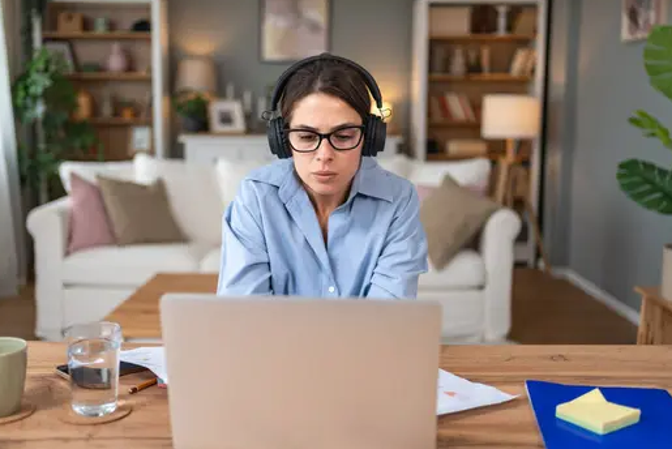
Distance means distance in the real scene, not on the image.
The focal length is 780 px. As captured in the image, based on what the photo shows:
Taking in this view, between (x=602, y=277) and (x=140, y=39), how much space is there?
383 centimetres

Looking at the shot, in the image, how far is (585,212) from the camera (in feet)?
17.0

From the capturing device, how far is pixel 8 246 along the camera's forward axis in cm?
467

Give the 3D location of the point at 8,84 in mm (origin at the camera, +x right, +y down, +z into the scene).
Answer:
(-2027, -868, 4765)

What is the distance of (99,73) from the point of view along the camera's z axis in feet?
18.9

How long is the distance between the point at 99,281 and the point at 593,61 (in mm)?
3345

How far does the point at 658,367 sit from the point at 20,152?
4.75 metres

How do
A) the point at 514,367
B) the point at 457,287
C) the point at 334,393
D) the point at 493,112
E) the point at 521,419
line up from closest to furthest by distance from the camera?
the point at 334,393, the point at 521,419, the point at 514,367, the point at 457,287, the point at 493,112

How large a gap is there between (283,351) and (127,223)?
322cm

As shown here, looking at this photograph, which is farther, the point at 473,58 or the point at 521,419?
the point at 473,58

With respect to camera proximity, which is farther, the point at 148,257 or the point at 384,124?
the point at 148,257

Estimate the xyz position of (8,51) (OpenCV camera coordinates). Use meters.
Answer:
(-2.16, -1.14, 5.07)

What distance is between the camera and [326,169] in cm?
119

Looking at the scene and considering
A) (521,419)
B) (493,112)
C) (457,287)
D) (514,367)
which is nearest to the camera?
(521,419)

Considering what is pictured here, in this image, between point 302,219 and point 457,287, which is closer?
point 302,219

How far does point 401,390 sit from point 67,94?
16.3 ft

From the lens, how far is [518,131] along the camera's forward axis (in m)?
5.29

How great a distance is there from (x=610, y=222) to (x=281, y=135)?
3.83 meters

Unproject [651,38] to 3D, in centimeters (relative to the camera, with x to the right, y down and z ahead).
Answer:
(113, -67, 281)

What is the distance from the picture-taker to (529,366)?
123cm

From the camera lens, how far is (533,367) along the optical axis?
1221 mm

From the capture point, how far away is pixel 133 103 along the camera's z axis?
6.08 m

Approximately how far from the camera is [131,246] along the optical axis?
386cm
